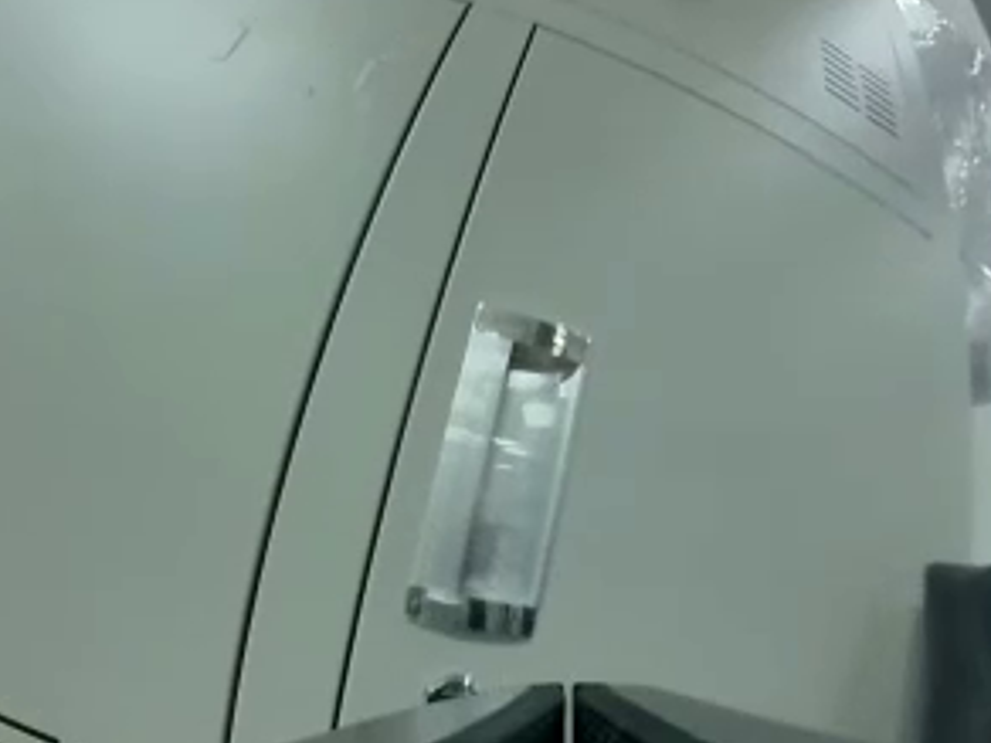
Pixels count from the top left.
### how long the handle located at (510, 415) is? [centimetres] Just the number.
10.7

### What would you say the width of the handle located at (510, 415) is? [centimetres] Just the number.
4.1

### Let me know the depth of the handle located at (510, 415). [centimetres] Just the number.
16.9

